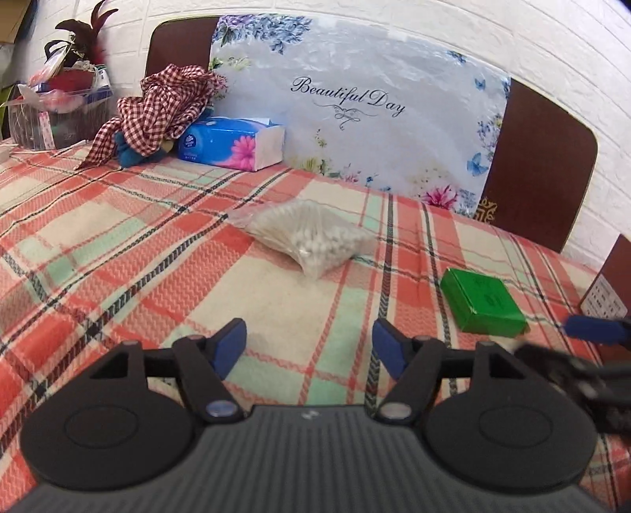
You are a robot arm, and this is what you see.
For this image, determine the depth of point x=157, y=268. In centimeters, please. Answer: 18.4
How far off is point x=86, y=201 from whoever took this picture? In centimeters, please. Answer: 24.1
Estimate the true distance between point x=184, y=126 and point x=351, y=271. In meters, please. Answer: 0.312
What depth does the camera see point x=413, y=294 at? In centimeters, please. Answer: 21.4
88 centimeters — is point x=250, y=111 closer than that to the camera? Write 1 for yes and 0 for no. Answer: 1
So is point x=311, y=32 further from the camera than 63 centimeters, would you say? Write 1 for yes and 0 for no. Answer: 0
